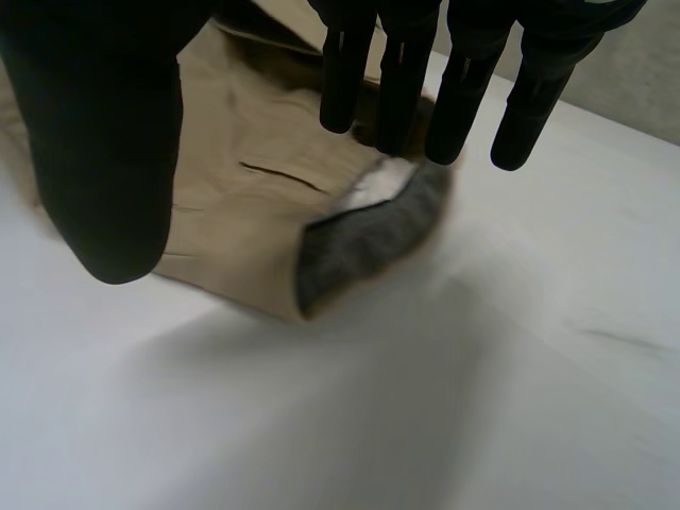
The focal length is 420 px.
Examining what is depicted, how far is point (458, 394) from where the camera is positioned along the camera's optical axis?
0.487 feet

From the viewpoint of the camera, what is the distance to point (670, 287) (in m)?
0.235

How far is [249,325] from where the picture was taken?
158 mm

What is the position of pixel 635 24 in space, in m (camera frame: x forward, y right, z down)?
(0.540, 0.390, -0.295)

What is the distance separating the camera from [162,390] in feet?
0.436

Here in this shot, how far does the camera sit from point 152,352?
0.144m

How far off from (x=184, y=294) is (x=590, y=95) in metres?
0.658

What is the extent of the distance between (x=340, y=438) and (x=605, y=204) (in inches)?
11.39

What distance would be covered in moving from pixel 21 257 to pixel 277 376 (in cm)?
11.3

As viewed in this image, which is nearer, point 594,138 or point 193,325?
point 193,325

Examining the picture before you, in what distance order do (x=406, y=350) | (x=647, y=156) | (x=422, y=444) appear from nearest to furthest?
(x=422, y=444), (x=406, y=350), (x=647, y=156)

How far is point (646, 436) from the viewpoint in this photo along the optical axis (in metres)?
0.149

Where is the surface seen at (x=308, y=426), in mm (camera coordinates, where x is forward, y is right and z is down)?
(131, -9, 55)

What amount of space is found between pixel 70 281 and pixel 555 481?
183 mm

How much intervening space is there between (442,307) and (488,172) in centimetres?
17.1

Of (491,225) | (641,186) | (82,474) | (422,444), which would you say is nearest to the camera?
(82,474)

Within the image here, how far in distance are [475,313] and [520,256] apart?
0.065 m

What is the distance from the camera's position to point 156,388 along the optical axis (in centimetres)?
13.3

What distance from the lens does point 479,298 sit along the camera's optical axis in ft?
0.637

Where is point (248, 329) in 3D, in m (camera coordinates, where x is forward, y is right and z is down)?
(0.156, -0.033, 0.029)

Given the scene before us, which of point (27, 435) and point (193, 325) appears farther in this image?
point (193, 325)

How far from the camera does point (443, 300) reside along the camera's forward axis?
0.616ft

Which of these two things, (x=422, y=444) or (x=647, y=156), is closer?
(x=422, y=444)
